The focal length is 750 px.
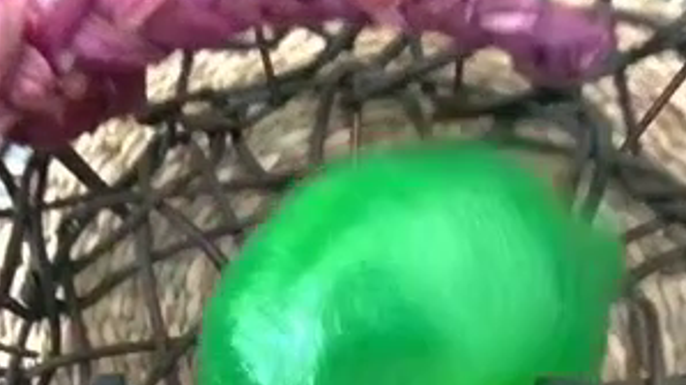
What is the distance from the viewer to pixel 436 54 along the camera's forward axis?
0.724 feet

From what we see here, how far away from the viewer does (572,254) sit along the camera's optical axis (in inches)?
5.62

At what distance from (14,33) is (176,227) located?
91mm

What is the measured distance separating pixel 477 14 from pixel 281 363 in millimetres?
73

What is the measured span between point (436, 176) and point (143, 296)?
101 mm

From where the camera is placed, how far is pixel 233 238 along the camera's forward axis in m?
0.210

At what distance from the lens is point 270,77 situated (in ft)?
0.734

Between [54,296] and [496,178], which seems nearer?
[496,178]

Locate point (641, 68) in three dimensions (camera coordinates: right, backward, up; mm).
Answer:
(78, -211, 32)

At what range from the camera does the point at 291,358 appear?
13.3 cm

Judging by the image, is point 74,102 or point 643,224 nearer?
point 74,102

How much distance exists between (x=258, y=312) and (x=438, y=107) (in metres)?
0.100

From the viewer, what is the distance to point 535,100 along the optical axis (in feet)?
0.690

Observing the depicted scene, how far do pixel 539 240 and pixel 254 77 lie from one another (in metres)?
0.116

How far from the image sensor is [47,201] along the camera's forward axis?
217 millimetres

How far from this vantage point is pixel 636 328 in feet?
0.625

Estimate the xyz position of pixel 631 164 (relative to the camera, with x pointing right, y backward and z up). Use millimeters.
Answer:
(73, -202, 6)

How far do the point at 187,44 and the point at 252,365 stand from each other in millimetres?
62

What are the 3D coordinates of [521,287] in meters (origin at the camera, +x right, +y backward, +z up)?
(0.031, -0.134, -0.017)

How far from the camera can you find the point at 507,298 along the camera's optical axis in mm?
133

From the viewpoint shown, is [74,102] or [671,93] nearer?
[74,102]
